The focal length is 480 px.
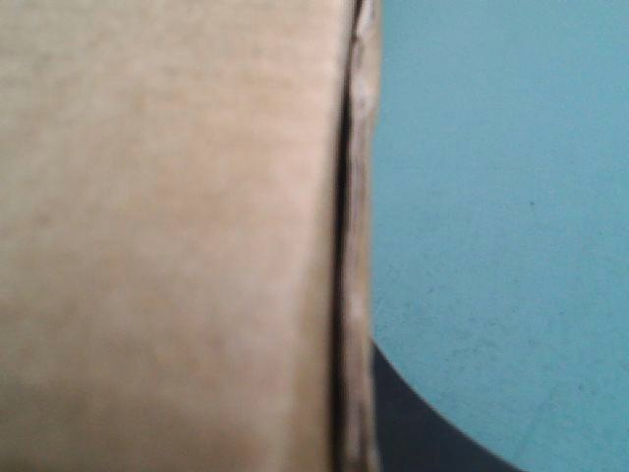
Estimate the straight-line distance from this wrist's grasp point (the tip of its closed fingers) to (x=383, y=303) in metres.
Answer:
0.115

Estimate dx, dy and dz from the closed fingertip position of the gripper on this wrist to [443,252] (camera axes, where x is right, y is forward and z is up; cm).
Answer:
(6.3, 11.9, 1.3)

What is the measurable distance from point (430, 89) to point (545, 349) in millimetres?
147

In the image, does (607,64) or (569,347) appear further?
(607,64)

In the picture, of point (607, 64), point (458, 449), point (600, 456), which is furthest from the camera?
point (607, 64)

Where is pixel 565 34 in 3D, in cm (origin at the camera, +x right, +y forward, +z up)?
(14.8, 28.7, 10.4)

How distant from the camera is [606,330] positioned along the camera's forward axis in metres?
0.226

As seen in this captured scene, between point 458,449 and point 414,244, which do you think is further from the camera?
point 414,244

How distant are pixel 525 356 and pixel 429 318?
0.045 metres

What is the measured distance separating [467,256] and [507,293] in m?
0.025

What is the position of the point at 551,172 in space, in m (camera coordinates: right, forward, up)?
(0.124, 0.255, 0.021)

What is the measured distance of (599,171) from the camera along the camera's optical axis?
10.03 inches

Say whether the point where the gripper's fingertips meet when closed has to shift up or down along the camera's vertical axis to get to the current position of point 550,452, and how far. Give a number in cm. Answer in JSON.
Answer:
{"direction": "down", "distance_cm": 7.0}

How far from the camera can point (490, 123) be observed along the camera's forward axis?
0.266 metres

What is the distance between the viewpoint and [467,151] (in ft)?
0.854

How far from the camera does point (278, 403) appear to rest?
75 millimetres

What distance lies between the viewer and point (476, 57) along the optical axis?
0.925 ft

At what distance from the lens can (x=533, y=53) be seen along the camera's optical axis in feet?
0.926

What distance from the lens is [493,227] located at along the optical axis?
245 millimetres

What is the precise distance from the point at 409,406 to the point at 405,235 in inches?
6.72

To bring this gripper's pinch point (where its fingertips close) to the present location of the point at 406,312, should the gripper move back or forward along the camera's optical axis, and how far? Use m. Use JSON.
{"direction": "forward", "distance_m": 0.108}

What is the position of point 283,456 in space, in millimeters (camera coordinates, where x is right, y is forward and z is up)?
(-4, 61, -31)

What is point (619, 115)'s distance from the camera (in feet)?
0.874

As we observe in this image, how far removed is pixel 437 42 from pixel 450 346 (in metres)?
0.173

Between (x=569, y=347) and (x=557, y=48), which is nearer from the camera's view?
(x=569, y=347)

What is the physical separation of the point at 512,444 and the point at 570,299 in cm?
7.2

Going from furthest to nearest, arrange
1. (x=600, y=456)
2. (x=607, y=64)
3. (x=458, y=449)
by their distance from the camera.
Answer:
(x=607, y=64) → (x=600, y=456) → (x=458, y=449)
